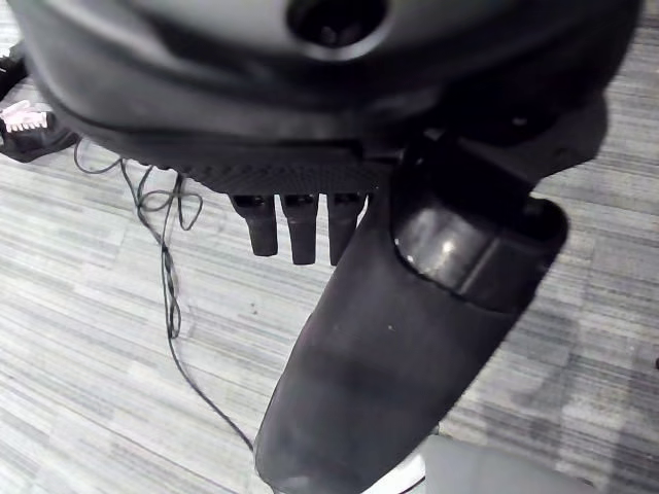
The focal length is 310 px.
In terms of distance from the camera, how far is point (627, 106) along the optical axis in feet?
2.006

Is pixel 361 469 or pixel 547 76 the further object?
pixel 361 469

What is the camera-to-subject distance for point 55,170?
0.879 meters

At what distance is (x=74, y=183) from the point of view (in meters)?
0.854

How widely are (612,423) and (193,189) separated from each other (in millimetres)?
969

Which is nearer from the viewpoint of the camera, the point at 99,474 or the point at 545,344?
the point at 545,344

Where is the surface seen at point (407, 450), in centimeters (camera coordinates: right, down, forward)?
(1.7, 5.0, 8.1)

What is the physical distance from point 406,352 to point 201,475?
30.58 inches

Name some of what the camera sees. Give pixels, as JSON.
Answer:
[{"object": "grey wood-grain floor", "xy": [94, 382]}]

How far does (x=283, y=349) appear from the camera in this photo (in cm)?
64.7

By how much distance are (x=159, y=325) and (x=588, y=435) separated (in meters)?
0.873

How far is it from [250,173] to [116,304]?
2.858ft

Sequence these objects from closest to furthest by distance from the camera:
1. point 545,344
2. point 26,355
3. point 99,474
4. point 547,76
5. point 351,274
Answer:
point 547,76
point 351,274
point 545,344
point 99,474
point 26,355

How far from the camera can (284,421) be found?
0.297ft

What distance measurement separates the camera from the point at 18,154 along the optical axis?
850mm

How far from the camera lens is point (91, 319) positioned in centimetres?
76.2

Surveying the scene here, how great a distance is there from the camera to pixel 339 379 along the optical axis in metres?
0.076

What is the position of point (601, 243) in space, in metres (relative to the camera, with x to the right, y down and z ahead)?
(0.477, -0.026, 0.573)
